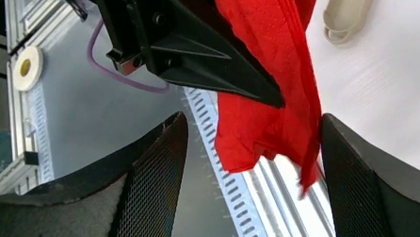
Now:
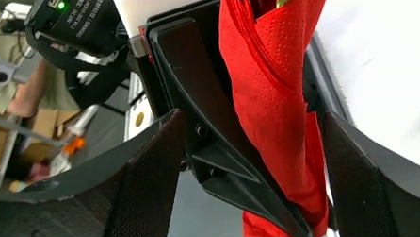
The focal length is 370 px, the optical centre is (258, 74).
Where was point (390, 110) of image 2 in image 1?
hidden
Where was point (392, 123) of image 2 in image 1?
hidden
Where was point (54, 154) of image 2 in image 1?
out of view
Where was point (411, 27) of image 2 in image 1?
out of view
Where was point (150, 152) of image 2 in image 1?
on the gripper
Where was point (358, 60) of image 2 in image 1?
out of view
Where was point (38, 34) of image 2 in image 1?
out of view
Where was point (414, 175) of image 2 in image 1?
on the gripper
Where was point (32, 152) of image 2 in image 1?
out of view
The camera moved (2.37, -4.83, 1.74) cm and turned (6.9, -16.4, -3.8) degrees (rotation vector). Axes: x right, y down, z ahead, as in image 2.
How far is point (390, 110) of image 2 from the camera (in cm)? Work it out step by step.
Match in image 1: hidden, so can't triangulate
Estimated depth ≈ 46.6 cm
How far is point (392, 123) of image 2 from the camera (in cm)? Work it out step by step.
Match in image 1: hidden, so can't triangulate
Estimated depth ≈ 45.7 cm
